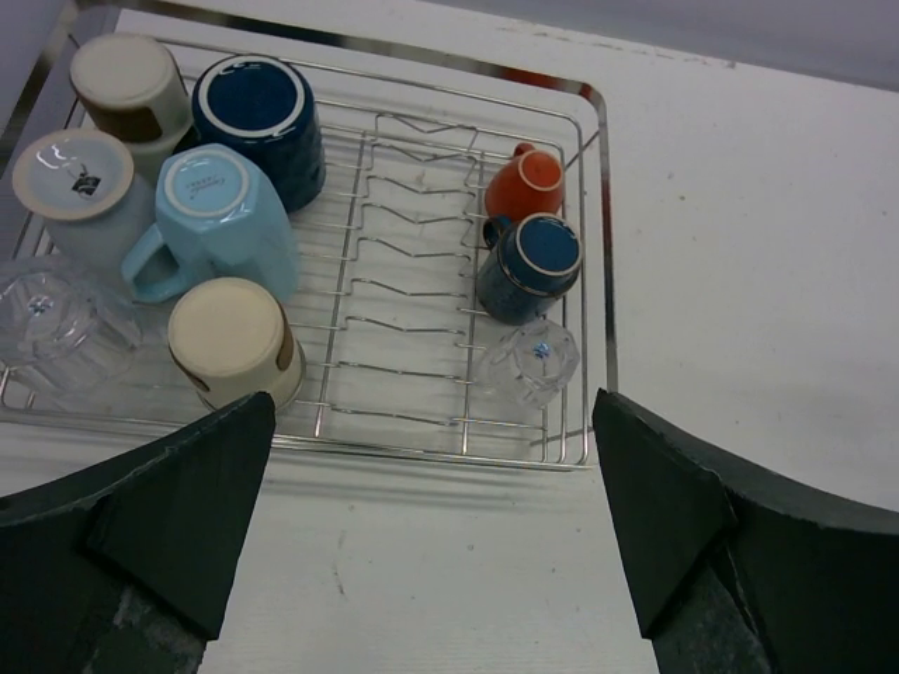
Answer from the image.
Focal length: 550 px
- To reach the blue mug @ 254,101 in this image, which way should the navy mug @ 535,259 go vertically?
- Up
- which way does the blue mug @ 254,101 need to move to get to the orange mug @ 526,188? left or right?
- Right
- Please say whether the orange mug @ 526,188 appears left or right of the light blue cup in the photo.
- Right
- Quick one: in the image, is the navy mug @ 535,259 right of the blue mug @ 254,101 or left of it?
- Right
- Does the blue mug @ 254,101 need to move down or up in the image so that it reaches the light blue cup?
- Down
